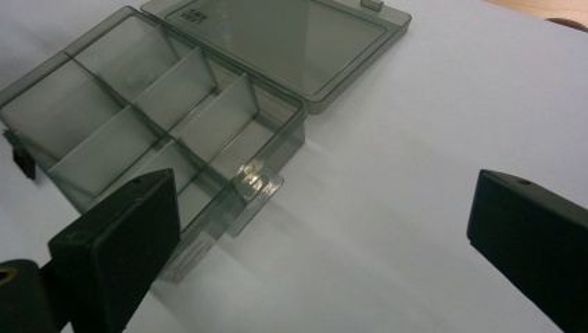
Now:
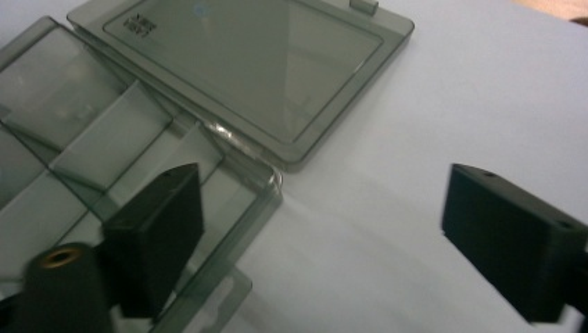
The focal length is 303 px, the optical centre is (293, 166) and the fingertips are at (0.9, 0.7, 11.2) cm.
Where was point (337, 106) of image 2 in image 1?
[349, 73]
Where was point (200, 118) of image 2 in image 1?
[245, 71]
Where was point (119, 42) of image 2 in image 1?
[179, 26]
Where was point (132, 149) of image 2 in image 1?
[184, 106]
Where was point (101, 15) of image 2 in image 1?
[165, 9]
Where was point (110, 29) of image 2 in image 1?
[170, 19]
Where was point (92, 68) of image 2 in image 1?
[159, 42]
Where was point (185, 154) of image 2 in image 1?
[226, 107]
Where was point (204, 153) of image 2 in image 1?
[243, 106]
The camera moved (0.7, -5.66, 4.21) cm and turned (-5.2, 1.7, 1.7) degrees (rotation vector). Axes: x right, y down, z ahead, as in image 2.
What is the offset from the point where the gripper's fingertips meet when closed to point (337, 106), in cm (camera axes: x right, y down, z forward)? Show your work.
Same point in image 1: (349, 73)
Lens distortion: small
With the camera's turn undone = (349, 73) rotated by (5.2, -1.7, -1.7) degrees = (338, 41)
Disparity in y = 41 - 106 = -65 px
Pixels from centre = 41 - 166 = -125 px
Depth = (focal length * move down - pixels from centre * move ahead) / disparity = (303 * (-5.66) - (-125) * 4.21) / (-65) = (-1714.98 - (-526.25)) / (-65) = -1188.73 / (-65) = 18.3 cm
Right of the camera = (x - centre x) * depth / focal length = (337 - 293) * 18.3 / 303 = 2.7 cm
Down from the camera = (y - centre y) * depth / focal length = (106 - 166) * 18.3 / 303 = -3.6 cm
From the fingertips = (right, down, depth) - fingertips = (2.7, -3.6, 18.3) - (0.9, 0.7, 11.2) = (1.8, -4.3, 7.1) cm
Is that point where the fingertips would close? no
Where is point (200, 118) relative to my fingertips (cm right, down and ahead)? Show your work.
Same point in image 1: (245, 71)
Lens distortion: small
With the camera's turn undone = (245, 71) rotated by (5.2, -1.7, -1.7) degrees = (231, 41)
Disparity in y = 41 - 118 = -77 px
Pixels from centre = 41 - 166 = -125 px
Depth = (focal length * move down - pixels from centre * move ahead) / disparity = (303 * (-5.66) - (-125) * 4.21) / (-77) = (-1714.98 - (-526.25)) / (-77) = -1188.73 / (-77) = 15.4 cm
Right of the camera = (x - centre x) * depth / focal length = (200 - 293) * 15.4 / 303 = -4.7 cm
Down from the camera = (y - centre y) * depth / focal length = (118 - 166) * 15.4 / 303 = -2.4 cm
From the fingertips = (right, down, depth) - fingertips = (-4.7, -2.4, 15.4) - (0.9, 0.7, 11.2) = (-5.6, -3.1, 4.2) cm
Is that point where the fingertips would close? no
